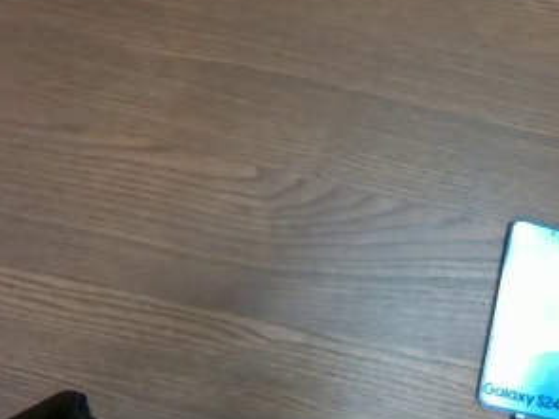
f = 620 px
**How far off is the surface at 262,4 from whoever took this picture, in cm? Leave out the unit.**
56.5

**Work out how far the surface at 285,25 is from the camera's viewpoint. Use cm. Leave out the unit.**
55.9

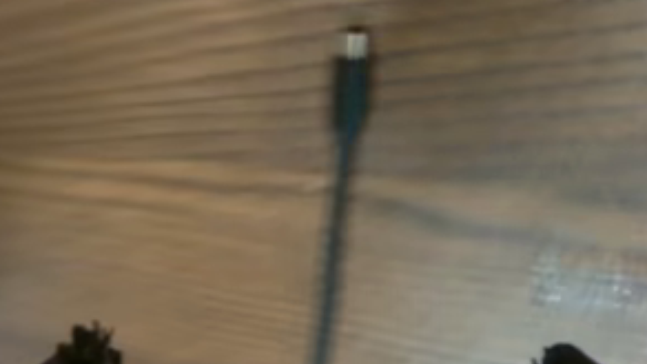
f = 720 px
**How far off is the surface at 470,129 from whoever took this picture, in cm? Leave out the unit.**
19.4

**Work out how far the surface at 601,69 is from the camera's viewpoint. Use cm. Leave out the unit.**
17.6

